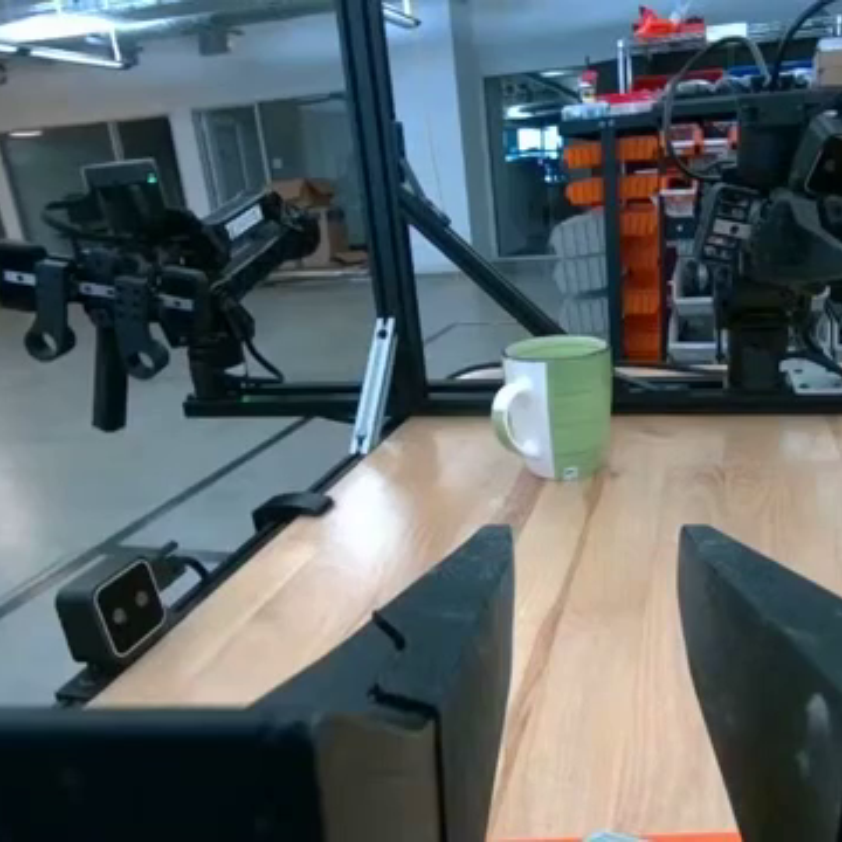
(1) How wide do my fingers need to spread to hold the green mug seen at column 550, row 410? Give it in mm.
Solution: approximately 94 millimetres
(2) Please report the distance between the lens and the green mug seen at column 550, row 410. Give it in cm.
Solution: approximately 58.0 centimetres
